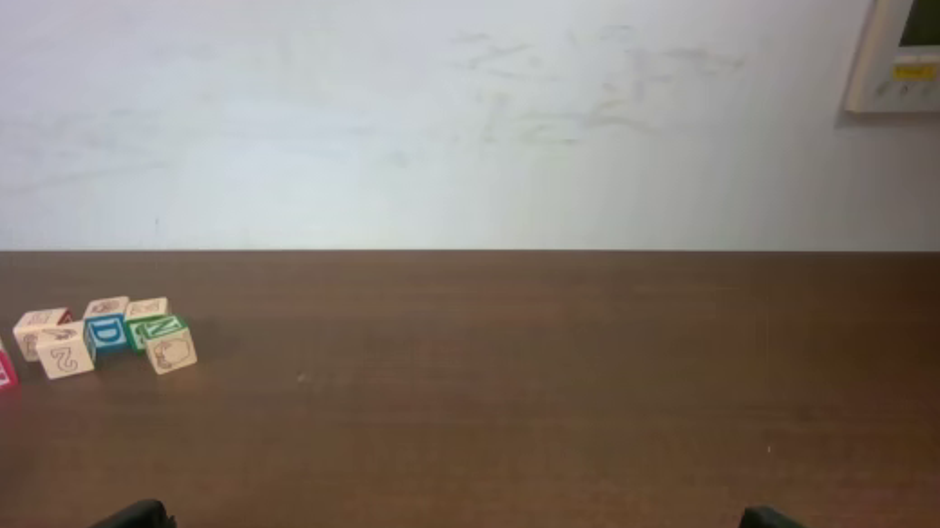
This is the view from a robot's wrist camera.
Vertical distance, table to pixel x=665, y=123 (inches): 5.3
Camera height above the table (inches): 9.8
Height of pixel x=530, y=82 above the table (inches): 6.7
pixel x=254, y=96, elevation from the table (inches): 6.3
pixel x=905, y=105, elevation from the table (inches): 6.0
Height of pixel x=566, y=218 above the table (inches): 1.5
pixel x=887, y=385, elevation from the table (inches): 0.0
